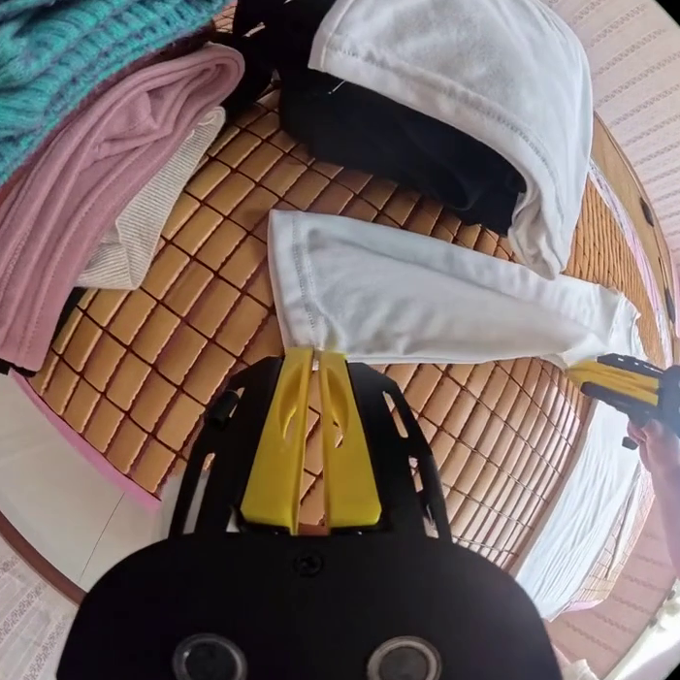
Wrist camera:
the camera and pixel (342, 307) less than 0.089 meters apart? no
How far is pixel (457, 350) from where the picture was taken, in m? approx. 0.220 meters
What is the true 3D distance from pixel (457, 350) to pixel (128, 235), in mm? approx. 266 millimeters
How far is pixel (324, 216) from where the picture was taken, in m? approx. 0.202 meters
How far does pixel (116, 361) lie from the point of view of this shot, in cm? approx. 15.4 centimeters
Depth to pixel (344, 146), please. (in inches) approx. 7.0 inches
